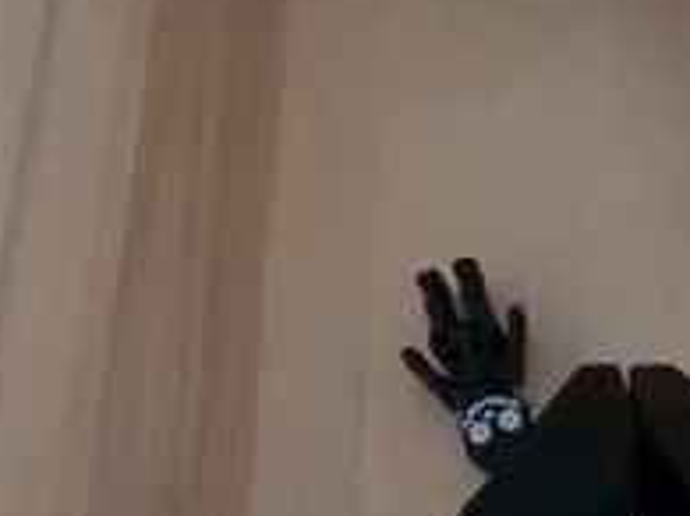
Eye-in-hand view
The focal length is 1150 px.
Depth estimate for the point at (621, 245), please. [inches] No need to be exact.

7 inches.

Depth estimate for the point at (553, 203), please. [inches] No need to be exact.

8 inches.

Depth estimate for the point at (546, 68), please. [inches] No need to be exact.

8 inches.

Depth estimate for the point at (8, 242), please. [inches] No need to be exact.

9 inches.

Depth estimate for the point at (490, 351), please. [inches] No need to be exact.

7 inches.

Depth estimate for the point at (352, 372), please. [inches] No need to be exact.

8 inches.

